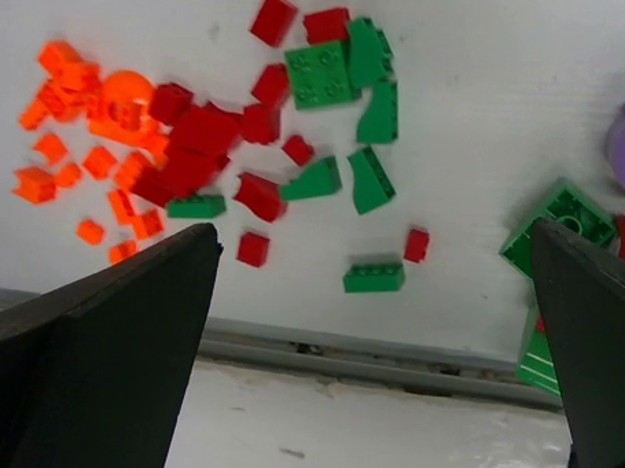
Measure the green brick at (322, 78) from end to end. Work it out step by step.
Real size: about 3.0 cm
Endpoints: (315, 46), (328, 105)
Size in the image = sqrt((328 - 315)^2 + (105 - 46)^2) = 60 px
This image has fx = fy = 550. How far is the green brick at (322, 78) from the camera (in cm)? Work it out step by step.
Distance = focal length * real size / size in the image = 550 * 3.0 / 60 = 27.5 cm
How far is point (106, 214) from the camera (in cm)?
35.7
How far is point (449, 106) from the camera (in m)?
0.281
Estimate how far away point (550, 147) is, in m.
0.272
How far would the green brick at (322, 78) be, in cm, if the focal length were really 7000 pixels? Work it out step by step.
Distance = focal length * real size / size in the image = 7000 * 3.0 / 60 = 350.0 cm
